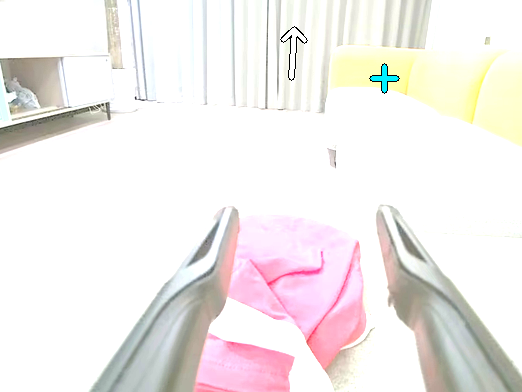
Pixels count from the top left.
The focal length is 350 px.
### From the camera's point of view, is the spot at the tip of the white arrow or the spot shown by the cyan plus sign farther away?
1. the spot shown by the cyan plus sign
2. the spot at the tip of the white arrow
2

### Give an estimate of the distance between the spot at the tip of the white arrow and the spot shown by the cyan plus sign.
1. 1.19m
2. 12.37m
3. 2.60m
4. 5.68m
1

